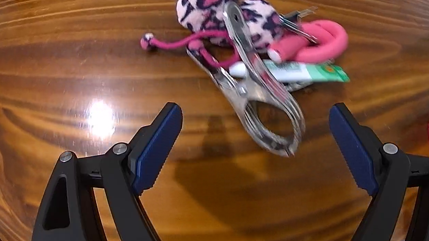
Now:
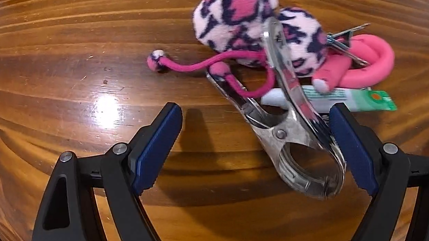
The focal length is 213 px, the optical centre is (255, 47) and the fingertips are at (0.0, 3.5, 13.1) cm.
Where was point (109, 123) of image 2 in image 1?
[108, 95]
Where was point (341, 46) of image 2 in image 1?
[293, 26]
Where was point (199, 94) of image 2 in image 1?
[181, 67]
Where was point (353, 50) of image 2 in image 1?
[306, 30]
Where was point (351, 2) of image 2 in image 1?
out of view
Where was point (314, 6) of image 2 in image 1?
out of view
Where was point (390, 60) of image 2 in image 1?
[343, 40]
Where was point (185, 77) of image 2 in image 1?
[170, 54]
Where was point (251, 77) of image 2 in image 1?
[222, 54]
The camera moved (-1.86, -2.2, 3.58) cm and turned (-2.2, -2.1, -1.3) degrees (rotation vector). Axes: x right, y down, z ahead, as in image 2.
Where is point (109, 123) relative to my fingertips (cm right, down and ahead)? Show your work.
In image 1: (108, 95)
Lens distortion: too large to triangulate
Depth: about 11.3 cm
Right of the camera: about -9.9 cm
Down from the camera: about 5.2 cm
From the fingertips = (right, down, depth) - fingertips = (-9.9, 5.2, 11.3) - (0.0, 3.5, 13.1) = (-9.9, 1.7, -1.8) cm
Would closing now pinch that exact spot? no
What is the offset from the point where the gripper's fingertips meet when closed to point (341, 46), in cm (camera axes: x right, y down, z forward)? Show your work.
In image 1: (293, 26)
Lens distortion: too large to triangulate
Depth: about 13.6 cm
Right of the camera: about 5.8 cm
Down from the camera: about -0.1 cm
From the fingertips = (right, down, depth) - fingertips = (5.8, -0.1, 13.6) - (0.0, 3.5, 13.1) = (5.8, -3.6, 0.5) cm
Would closing now pinch that exact spot? no
